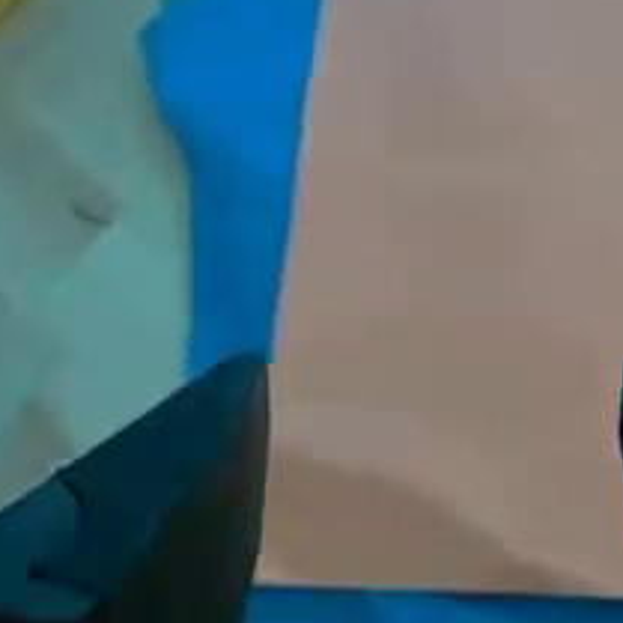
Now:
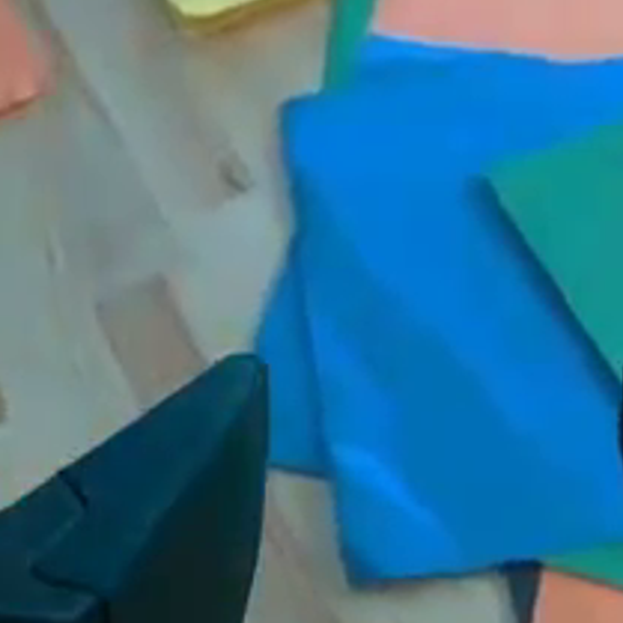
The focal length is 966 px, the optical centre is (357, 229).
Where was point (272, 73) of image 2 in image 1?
[94, 30]
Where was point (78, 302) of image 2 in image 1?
out of view
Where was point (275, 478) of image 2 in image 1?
out of view
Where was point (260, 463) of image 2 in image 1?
on the gripper
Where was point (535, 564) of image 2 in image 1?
out of view
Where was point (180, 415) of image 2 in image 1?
on the gripper
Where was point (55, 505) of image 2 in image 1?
on the gripper
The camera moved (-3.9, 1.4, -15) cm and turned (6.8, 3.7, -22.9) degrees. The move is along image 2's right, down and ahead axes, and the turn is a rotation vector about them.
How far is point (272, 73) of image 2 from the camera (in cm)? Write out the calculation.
Same point in image 1: (94, 30)
Lens distortion: small
Without the rotation = (94, 30) rotated by (-6.8, -3.7, 22.9) degrees = (110, 44)
Parallax in x = 110 − 272 = -162 px
Pixels from centre = 110 − 357 = -247 px
Depth = (focal length × move right − pixels from centre × move ahead) / parallax = (966 × (-3.9) − (-247) × (-15)) / (-162) = (-3767.4 − 3705) / (-162) = -7472.4 / (-162) = 46.1 cm
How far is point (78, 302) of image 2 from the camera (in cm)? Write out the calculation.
Same point in image 1: out of view, so can't triangulate
Estimated depth ≈ 39.1 cm
